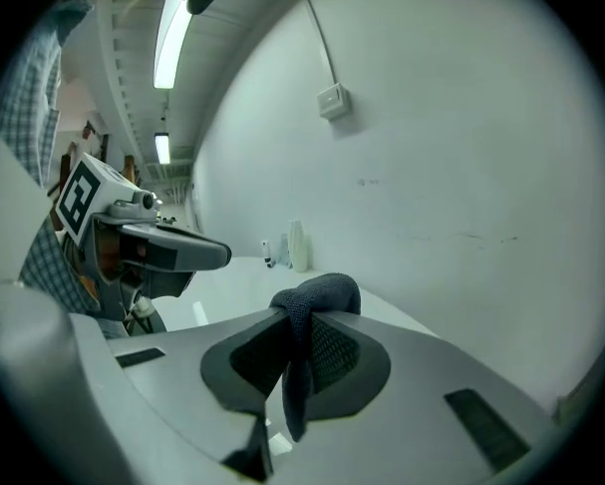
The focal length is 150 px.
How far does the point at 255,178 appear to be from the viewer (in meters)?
0.821

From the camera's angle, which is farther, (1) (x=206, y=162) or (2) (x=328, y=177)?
(1) (x=206, y=162)

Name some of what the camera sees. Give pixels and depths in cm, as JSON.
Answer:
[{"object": "cloth", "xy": [316, 292], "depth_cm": 10.5}]

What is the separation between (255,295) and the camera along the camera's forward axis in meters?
0.482

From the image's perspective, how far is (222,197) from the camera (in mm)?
1373

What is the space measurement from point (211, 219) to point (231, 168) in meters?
1.197

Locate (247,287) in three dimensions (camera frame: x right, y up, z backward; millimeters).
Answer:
(-204, -171, -534)

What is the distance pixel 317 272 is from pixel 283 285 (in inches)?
5.82

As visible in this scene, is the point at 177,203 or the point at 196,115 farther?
the point at 177,203

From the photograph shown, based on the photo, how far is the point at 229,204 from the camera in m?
1.248

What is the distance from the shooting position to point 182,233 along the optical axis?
15.1 centimetres

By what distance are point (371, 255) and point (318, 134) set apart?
1.466 ft

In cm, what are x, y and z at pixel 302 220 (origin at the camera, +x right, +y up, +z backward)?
(0.0, 9.4, -62.0)

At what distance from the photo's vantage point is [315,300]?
0.335 ft

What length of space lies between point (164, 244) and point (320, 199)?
1.606ft

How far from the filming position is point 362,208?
421 millimetres

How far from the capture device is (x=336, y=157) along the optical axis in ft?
1.424

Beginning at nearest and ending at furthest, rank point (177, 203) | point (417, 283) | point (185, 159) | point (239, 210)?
point (417, 283) < point (239, 210) < point (185, 159) < point (177, 203)
